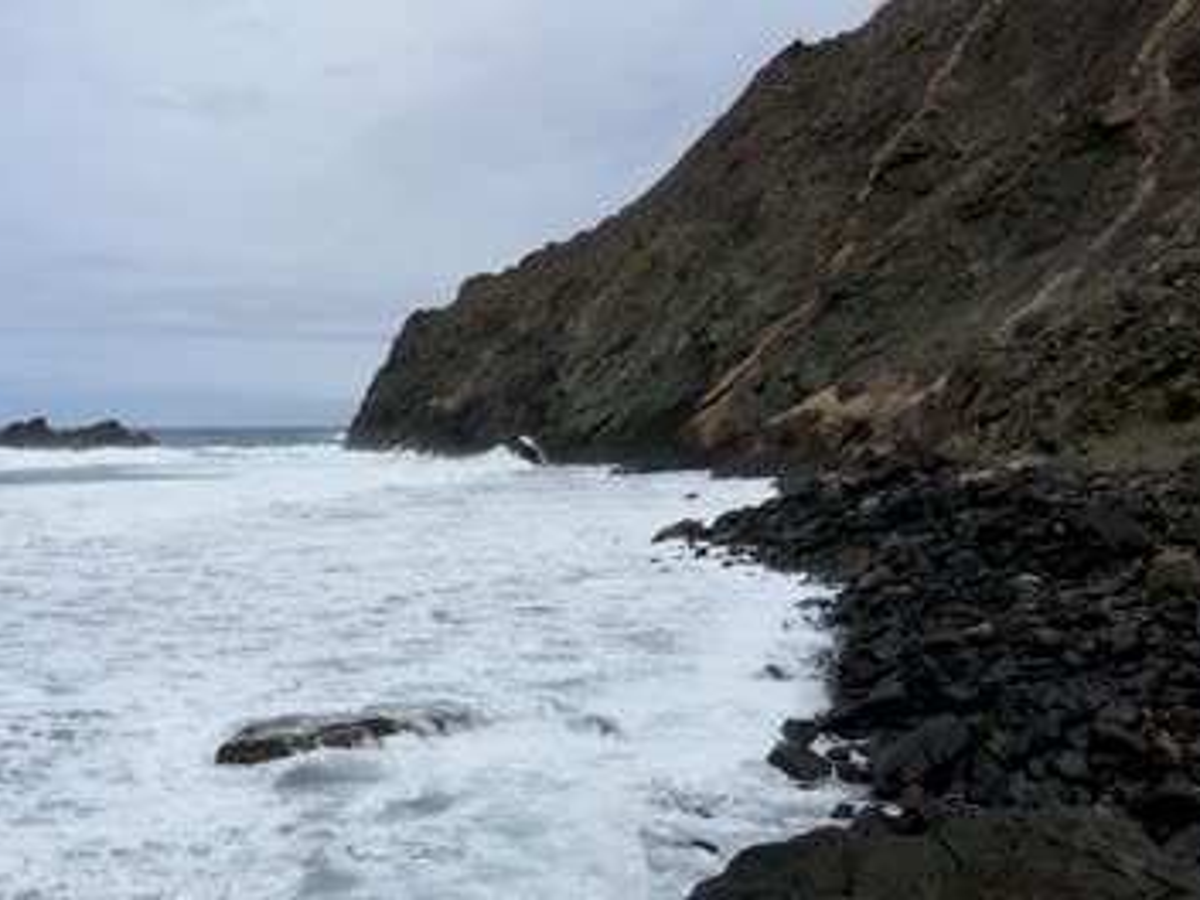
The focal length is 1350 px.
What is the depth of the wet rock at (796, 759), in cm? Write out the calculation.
Edges: (773, 747), (828, 776)
Real size ≈ 28.0 cm
Size in pixels = √((828 − 773)² + (776 − 747)²) = 62 px
Distance = focal length × real size / size in pixels = 1350 × 28.0 / 62 = 609.7 cm
